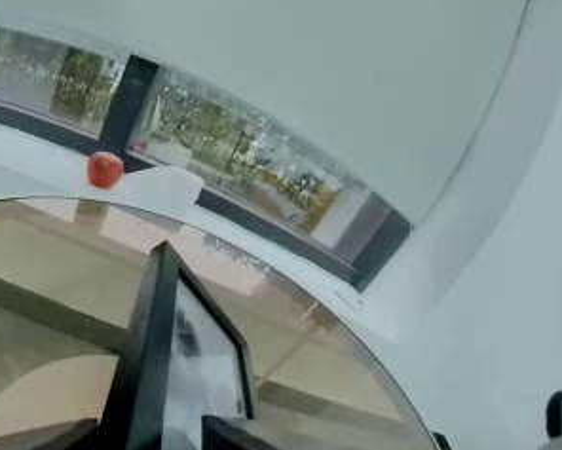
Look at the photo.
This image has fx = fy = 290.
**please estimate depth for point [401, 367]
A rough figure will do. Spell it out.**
nine hundred five millimetres

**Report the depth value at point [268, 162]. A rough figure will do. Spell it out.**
nine hundred seventy millimetres

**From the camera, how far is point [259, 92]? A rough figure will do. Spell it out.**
six hundred sixty-six millimetres

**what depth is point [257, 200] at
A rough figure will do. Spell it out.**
one thousand five millimetres

